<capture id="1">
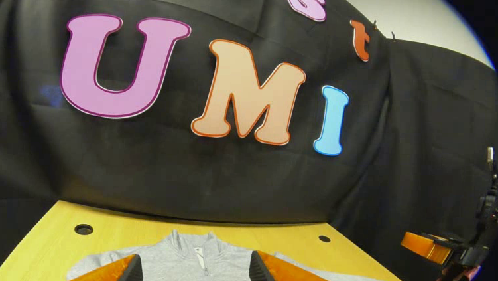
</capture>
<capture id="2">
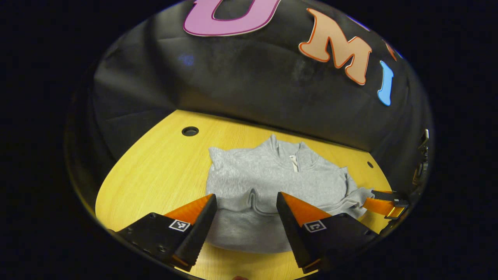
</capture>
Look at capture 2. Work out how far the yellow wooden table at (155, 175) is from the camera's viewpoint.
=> Roughly 191 millimetres.
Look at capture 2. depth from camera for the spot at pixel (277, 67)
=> Roughly 279 millimetres.
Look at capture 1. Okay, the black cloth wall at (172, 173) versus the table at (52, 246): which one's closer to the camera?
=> The table.
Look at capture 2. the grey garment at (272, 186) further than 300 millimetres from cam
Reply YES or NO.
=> NO.
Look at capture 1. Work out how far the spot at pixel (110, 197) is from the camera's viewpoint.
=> Roughly 492 millimetres.
